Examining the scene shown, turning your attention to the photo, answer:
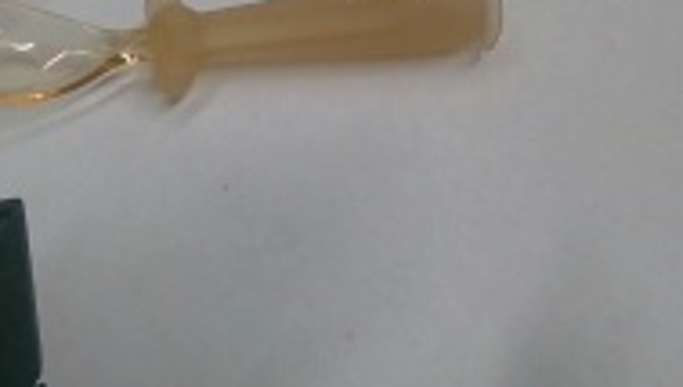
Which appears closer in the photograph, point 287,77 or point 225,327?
point 225,327

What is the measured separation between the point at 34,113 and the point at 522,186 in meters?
0.106

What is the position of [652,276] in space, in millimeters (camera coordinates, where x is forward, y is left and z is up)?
(160, -63, -17)

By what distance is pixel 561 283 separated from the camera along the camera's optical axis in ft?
0.512

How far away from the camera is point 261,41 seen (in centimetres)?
17.5

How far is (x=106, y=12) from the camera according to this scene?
18.7 centimetres

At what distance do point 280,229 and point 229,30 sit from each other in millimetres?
49

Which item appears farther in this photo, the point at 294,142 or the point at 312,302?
the point at 294,142

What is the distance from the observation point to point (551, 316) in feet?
0.497

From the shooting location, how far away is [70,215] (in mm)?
152

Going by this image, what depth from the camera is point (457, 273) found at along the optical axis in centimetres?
15.5

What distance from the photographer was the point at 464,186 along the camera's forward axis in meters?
0.168

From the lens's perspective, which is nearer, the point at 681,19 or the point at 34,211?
the point at 34,211

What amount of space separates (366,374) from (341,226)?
0.032 metres

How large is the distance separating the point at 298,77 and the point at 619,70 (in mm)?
81

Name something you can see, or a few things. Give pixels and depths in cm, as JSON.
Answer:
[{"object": "spoon", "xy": [196, 34], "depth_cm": 17.2}]

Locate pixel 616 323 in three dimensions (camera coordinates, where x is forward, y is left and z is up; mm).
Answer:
(152, -53, -25)

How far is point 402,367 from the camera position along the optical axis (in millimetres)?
142
